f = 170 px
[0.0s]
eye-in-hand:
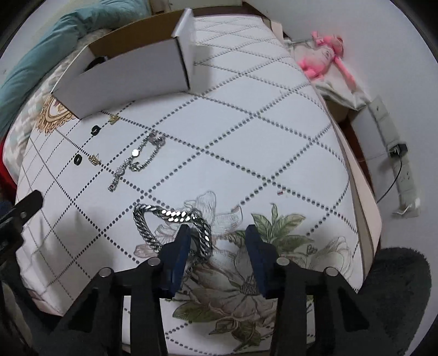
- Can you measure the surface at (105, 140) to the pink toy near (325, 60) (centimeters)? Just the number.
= 77.0
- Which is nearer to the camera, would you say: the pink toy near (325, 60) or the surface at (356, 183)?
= surface at (356, 183)
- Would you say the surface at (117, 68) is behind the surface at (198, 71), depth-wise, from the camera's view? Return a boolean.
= False
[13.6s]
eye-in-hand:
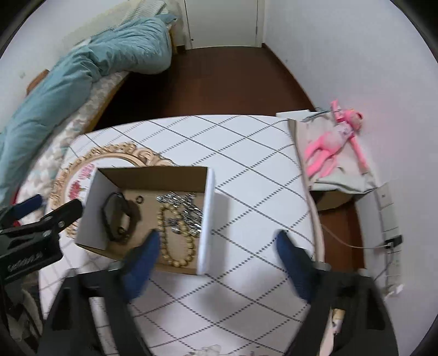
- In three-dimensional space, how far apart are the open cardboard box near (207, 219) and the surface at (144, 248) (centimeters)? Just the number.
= 8.6
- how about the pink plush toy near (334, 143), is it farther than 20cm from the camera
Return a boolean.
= True
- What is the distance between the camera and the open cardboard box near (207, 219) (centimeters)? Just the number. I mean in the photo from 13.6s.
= 16.6
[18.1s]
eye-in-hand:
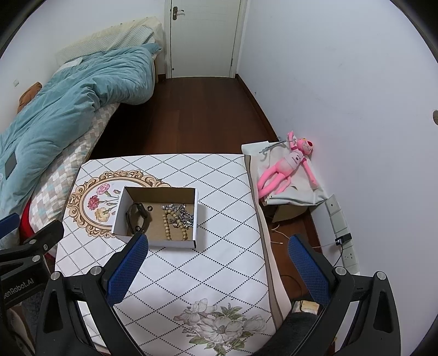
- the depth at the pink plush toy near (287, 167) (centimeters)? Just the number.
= 80.5
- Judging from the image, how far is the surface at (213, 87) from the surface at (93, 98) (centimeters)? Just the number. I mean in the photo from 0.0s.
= 14.8
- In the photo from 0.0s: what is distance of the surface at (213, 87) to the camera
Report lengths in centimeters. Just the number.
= 16.4
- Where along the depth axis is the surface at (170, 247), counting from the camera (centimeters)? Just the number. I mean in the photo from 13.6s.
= 21.9
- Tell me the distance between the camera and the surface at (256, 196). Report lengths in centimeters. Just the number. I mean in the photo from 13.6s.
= 24.8
